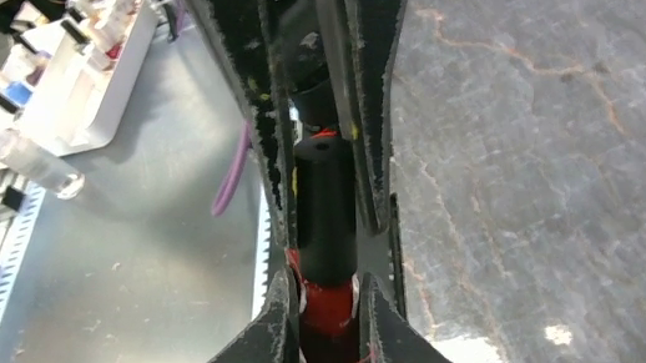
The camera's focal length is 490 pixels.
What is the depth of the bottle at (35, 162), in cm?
56.4
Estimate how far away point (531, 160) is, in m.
0.39
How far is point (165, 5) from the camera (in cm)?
70.3
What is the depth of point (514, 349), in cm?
32.9
